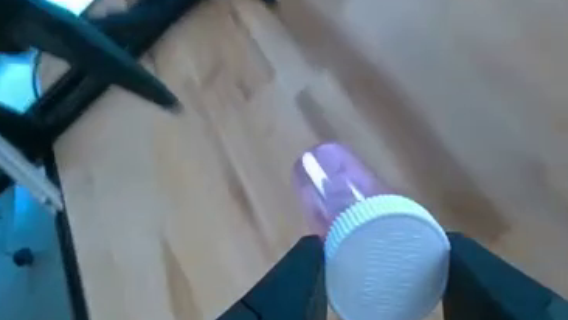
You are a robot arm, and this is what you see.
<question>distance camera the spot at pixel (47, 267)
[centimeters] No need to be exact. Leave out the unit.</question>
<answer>190</answer>
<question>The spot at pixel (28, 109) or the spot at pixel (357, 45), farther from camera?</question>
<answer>spot at pixel (28, 109)</answer>
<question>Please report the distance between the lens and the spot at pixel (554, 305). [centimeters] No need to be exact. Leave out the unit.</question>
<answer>7</answer>
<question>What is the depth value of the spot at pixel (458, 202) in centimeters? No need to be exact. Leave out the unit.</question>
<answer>37</answer>
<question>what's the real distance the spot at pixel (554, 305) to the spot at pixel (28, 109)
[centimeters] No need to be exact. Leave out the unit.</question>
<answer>73</answer>
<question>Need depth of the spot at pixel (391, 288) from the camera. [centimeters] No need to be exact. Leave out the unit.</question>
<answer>10</answer>
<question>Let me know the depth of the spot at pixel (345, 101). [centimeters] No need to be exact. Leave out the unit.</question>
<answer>46</answer>
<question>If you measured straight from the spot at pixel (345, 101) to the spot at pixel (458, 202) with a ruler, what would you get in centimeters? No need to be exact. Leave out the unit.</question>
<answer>14</answer>
